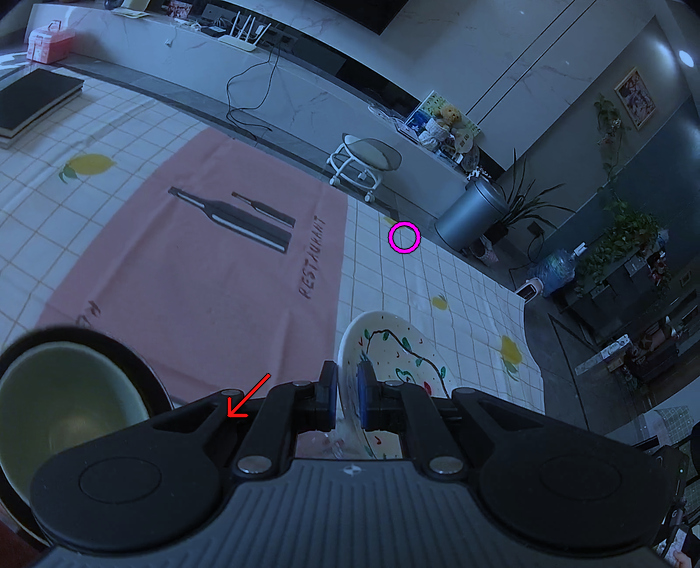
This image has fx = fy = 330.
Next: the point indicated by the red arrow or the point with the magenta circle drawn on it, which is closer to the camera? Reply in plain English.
The point indicated by the red arrow, by the look of it.

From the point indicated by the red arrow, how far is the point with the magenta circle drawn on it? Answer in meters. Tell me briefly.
Best guess: 0.571 metres.

